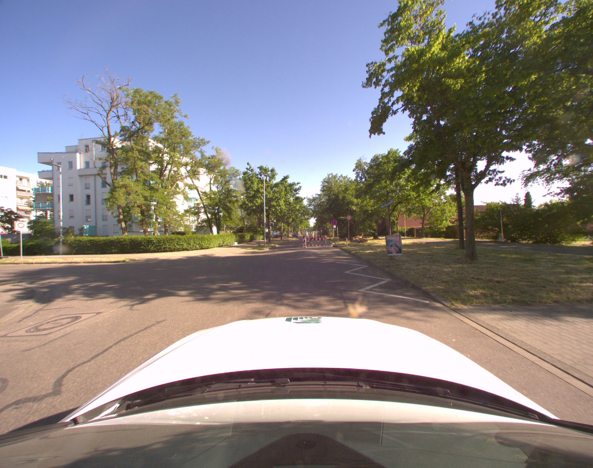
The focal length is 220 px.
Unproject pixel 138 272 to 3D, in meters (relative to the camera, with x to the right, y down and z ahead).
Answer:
(-7.55, 1.84, 10.30)

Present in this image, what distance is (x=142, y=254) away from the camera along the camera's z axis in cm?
2019

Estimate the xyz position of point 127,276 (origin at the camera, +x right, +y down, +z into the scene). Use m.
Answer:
(-7.36, 1.83, 9.43)

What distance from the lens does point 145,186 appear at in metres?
26.5

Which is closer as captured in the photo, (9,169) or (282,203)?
(282,203)

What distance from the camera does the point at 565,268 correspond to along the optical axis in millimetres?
6756

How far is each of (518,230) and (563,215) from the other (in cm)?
544

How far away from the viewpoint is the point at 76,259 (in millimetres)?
17516

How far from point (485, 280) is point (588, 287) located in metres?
1.78

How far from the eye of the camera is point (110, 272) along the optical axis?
10756mm

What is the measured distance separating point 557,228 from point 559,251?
14.0 m

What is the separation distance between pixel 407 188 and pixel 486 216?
8861 mm

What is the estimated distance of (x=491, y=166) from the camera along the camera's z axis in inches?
371

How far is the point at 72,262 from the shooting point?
1607 centimetres

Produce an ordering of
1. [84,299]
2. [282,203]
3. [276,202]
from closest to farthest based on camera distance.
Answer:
[84,299], [282,203], [276,202]

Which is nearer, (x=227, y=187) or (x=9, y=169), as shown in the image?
(x=227, y=187)

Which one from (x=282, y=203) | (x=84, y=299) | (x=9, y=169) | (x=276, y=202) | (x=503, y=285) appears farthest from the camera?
(x=9, y=169)

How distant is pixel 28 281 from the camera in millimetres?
9246

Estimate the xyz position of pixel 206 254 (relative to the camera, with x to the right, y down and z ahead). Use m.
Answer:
(-8.05, 1.87, 18.89)

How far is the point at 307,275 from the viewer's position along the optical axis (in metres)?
8.01

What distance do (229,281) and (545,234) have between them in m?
29.1

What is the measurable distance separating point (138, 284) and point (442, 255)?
41.7ft

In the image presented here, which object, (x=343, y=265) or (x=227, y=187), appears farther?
(x=227, y=187)
